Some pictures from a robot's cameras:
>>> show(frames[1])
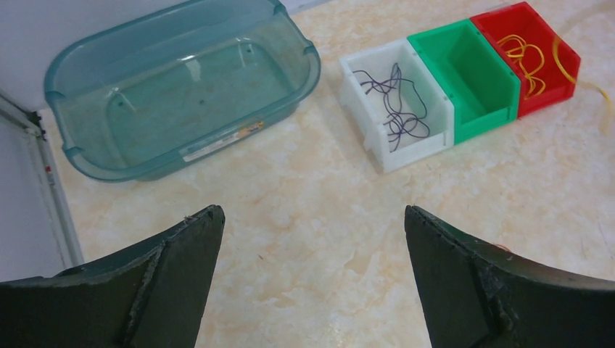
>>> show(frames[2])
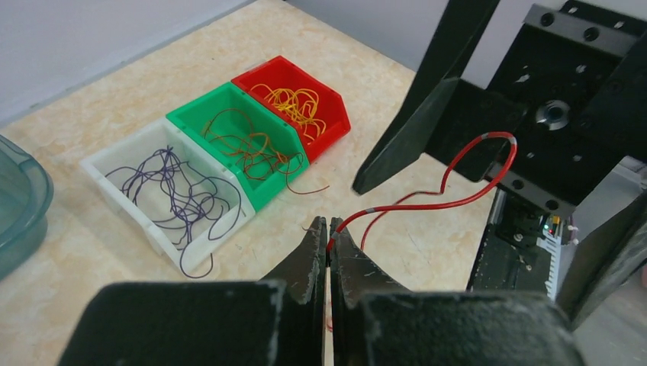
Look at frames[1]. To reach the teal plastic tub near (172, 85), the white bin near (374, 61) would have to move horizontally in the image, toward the left.
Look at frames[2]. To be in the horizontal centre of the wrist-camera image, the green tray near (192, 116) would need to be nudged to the right.
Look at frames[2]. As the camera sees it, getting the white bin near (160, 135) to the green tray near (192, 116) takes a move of 3.0cm to the right, 3.3cm up and 3.2cm forward.
